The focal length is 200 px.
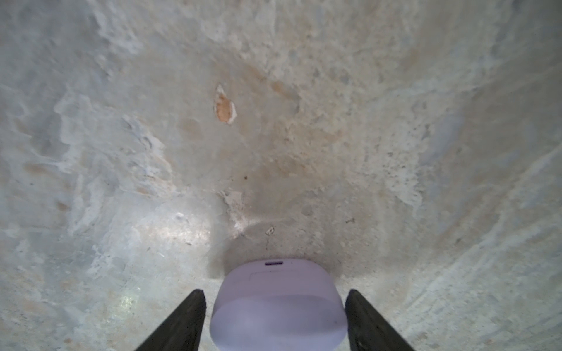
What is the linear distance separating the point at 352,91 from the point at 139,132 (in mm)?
84

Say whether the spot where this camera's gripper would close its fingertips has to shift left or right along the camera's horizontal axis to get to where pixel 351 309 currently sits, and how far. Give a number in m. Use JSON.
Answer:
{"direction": "right", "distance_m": 0.035}

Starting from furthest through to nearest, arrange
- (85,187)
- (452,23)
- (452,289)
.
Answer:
(452,289), (85,187), (452,23)

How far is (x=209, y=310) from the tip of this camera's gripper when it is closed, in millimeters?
42

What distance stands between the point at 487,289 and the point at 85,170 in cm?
20.9

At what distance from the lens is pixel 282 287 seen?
0.080m

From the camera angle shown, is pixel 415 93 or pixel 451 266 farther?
pixel 451 266

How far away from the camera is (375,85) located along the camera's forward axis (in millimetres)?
73

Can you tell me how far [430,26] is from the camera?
0.066 metres

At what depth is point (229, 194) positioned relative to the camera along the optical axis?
3.47 inches

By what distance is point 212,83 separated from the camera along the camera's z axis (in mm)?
72

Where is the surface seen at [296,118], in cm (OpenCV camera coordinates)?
(1.0, -2.6, 7.7)

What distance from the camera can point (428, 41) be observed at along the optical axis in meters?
0.068

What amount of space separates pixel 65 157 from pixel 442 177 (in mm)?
161

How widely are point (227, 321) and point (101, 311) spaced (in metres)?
0.092

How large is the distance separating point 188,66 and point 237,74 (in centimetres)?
1.8

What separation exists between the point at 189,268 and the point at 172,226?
0.025 meters

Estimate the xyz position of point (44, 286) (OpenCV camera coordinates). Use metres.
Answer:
(-0.125, 0.050, 0.108)

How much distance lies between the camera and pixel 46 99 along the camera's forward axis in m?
0.074

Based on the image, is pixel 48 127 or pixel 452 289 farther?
pixel 452 289

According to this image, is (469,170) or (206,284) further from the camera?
(206,284)

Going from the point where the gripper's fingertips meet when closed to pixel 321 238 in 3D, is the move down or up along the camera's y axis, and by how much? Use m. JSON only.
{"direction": "up", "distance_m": 0.028}

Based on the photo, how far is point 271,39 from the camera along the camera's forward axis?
68 millimetres

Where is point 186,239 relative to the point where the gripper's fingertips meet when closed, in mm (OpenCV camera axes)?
(-40, -28, 2)

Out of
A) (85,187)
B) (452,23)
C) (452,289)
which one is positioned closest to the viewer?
(452,23)

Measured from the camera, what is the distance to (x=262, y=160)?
0.083 m

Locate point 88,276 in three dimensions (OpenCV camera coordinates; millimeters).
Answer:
(-98, 43, 105)
